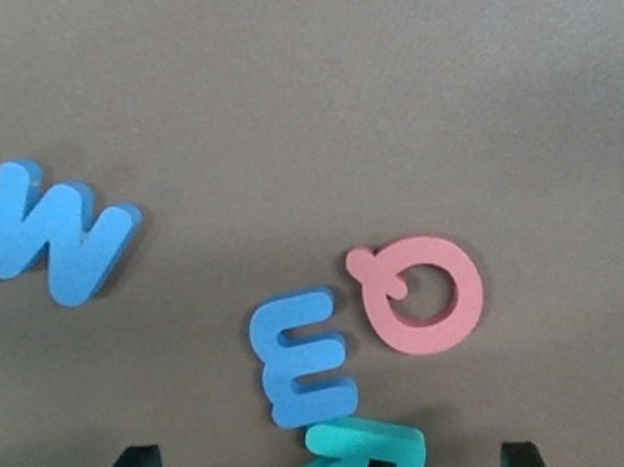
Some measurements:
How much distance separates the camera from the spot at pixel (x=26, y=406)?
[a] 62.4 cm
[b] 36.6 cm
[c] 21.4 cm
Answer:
[c] 21.4 cm
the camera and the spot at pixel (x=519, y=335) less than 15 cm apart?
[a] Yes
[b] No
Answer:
[b] No
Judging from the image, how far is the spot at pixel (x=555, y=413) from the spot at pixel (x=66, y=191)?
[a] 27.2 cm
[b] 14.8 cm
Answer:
[b] 14.8 cm
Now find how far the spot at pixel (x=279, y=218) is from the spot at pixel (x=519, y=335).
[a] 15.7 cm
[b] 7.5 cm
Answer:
[b] 7.5 cm
